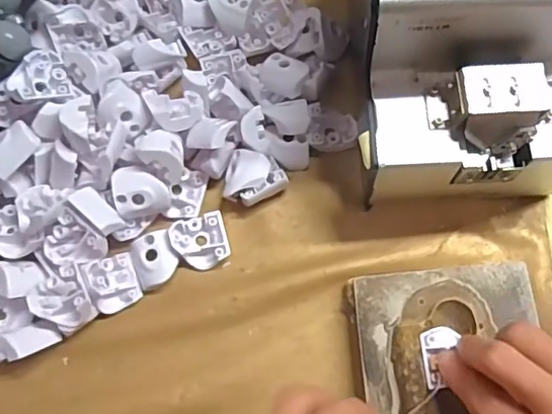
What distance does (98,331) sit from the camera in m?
0.36

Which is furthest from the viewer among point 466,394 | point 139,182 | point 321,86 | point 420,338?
point 321,86

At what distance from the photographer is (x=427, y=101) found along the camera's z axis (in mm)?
308

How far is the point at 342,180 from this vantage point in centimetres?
38.0

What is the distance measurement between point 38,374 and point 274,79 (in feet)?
0.74

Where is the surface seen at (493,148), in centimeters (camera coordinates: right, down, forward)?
(11.8, -3.2, 29.9)

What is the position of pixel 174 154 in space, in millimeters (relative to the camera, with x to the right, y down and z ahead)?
(-59, -33, 355)

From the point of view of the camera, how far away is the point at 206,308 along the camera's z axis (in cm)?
36.3

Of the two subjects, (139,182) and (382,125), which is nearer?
(382,125)

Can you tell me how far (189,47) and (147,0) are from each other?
0.181 ft

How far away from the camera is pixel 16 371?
0.37 meters

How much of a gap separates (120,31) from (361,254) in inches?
8.87

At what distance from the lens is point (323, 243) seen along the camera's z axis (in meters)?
0.37

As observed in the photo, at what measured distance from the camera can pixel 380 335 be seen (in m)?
0.33

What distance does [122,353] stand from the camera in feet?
1.18

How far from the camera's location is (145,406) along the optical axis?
0.35m

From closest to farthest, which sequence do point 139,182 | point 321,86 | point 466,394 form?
point 466,394
point 139,182
point 321,86

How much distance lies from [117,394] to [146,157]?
0.445 feet

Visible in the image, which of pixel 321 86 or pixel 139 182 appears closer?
pixel 139 182

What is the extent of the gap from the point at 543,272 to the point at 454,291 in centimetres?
6.9

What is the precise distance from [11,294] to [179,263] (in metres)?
0.09

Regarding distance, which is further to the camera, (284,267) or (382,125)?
(284,267)

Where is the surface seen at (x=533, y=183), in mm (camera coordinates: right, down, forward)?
(171, -15, 366)
